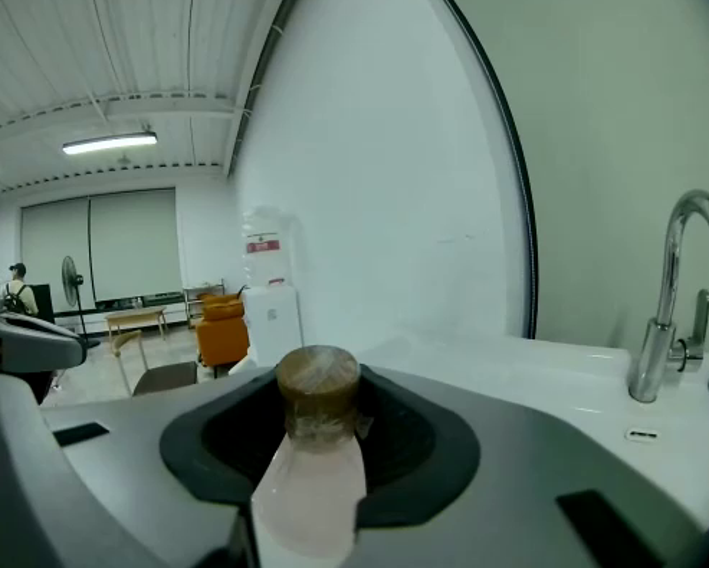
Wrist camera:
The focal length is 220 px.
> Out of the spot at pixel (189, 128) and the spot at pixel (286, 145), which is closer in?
the spot at pixel (286, 145)
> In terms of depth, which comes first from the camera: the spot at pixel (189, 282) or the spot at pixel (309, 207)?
the spot at pixel (309, 207)
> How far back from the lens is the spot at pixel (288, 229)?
123.2 centimetres
